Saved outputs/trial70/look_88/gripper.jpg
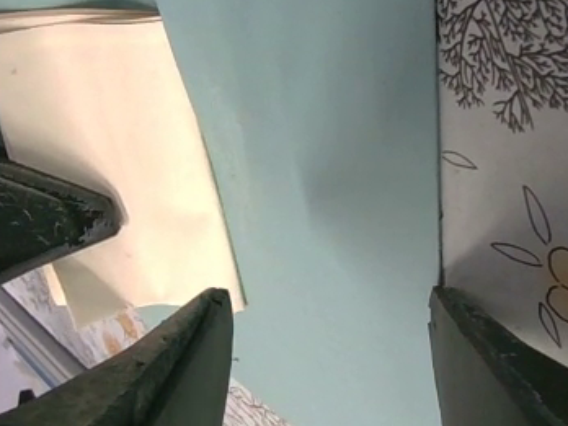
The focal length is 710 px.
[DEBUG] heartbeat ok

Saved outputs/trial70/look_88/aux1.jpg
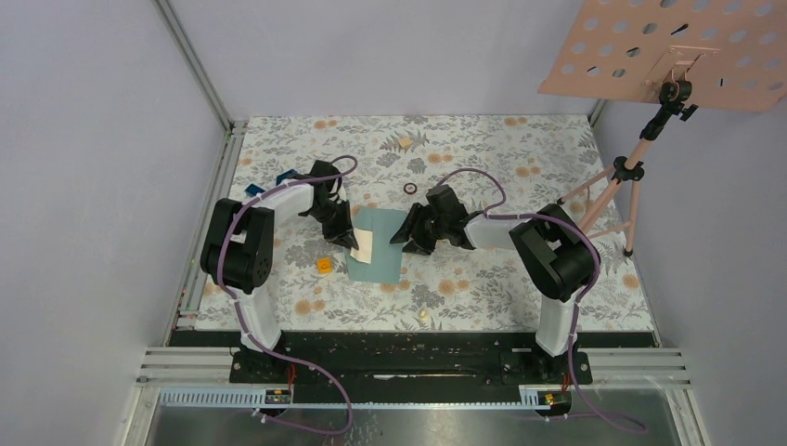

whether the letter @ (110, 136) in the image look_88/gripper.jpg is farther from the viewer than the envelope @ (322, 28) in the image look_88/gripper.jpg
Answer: yes
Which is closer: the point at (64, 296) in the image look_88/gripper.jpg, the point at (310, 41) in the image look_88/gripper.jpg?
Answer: the point at (310, 41) in the image look_88/gripper.jpg
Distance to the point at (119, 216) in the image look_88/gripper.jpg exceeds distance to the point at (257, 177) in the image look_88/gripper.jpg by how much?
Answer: ~4.0 cm
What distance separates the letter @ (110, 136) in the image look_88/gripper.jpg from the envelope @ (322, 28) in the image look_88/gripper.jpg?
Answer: ~9.2 cm
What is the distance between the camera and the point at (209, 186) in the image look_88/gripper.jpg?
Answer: ~20.3 cm
